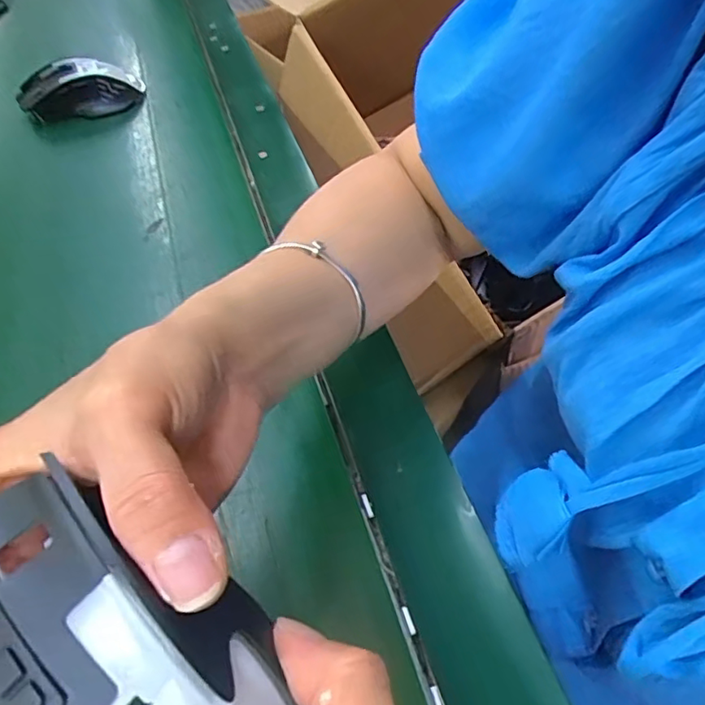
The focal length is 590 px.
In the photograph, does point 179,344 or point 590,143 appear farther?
point 590,143

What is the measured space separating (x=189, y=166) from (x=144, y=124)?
3.76 inches

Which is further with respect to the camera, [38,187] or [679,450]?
[38,187]

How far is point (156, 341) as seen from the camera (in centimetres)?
17.4

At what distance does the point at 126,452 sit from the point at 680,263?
17.6cm

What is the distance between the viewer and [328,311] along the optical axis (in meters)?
0.256

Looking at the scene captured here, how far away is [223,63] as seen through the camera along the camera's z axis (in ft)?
2.132

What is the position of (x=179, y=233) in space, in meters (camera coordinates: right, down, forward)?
(-0.130, -0.089, 0.437)

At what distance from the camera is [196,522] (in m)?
0.140

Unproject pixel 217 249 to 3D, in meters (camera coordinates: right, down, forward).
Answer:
(-0.103, -0.079, 0.448)

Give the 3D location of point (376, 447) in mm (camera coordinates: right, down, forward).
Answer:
(13, 51, 315)

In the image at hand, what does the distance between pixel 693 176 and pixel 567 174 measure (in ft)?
0.155

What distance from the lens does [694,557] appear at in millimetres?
190

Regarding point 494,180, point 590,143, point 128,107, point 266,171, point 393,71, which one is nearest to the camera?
point 590,143

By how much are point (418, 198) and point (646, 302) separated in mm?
149

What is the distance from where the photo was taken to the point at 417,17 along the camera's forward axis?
640 millimetres

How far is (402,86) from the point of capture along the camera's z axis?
29.03 inches

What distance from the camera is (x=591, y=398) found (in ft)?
0.756

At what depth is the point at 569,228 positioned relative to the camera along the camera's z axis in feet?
0.762

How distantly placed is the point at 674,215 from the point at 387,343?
177 mm

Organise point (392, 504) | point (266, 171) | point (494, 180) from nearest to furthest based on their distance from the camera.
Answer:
1. point (494, 180)
2. point (392, 504)
3. point (266, 171)

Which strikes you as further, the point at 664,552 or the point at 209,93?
the point at 209,93

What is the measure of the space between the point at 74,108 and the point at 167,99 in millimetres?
87
